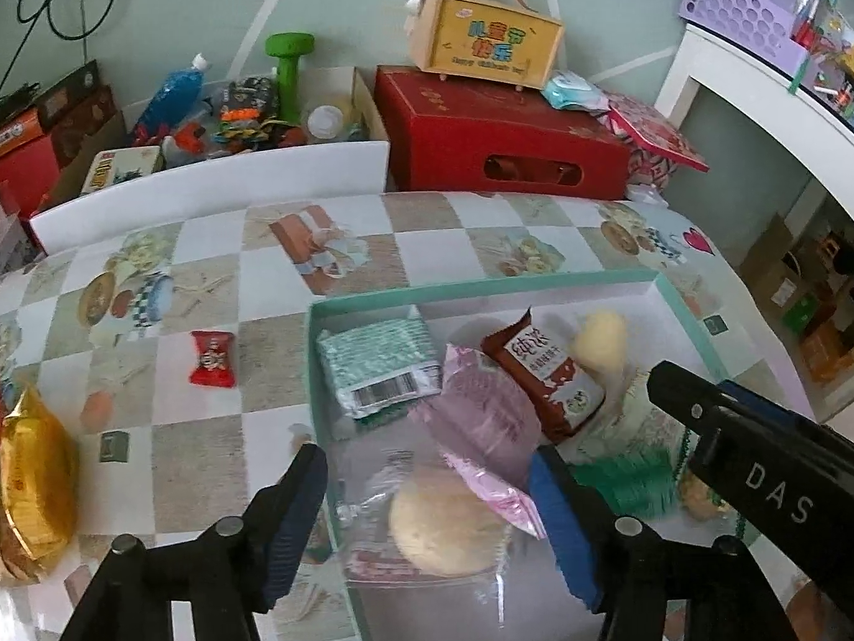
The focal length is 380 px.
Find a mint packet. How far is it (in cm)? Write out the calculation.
Pixel: (377, 361)
Endpoints: (326, 380), (435, 348)
Span in pixels = √((435 - 326)² + (380 - 348)²) = 114 px
Real span ≈ 6.1 cm
Distance from the camera = focal length · real span / span in pixels = 380 · 6.1 / 114 = 20.3 cm
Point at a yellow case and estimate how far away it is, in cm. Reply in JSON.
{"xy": [482, 46], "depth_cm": 41.1}
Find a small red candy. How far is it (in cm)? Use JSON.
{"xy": [212, 357], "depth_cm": 20.2}
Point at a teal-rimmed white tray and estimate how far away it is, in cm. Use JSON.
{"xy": [488, 290], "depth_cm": 25.2}
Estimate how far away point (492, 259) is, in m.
0.30
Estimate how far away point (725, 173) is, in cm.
79.5
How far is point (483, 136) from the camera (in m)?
0.39
